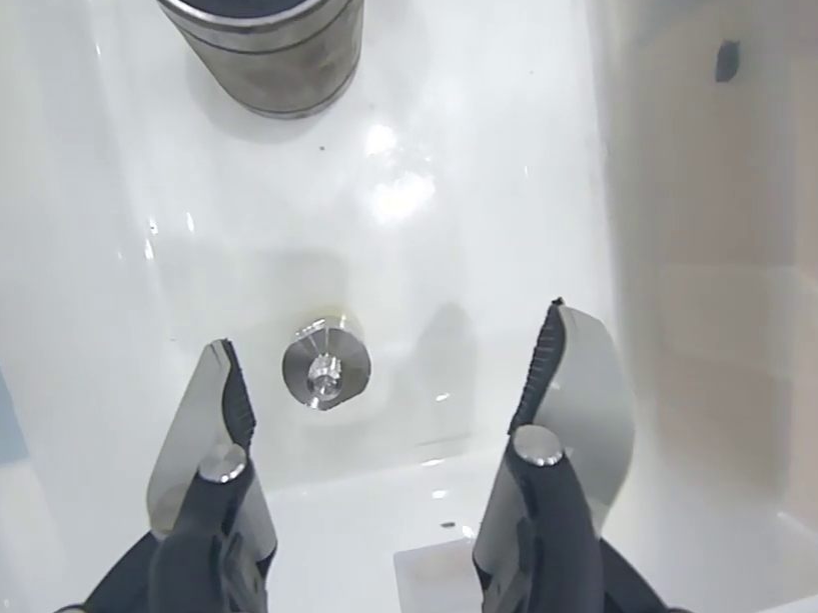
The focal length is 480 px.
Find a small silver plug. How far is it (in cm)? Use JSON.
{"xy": [323, 369], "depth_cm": 13.1}
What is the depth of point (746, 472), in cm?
13.9
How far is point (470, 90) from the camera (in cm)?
16.6
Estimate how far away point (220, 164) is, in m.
0.164
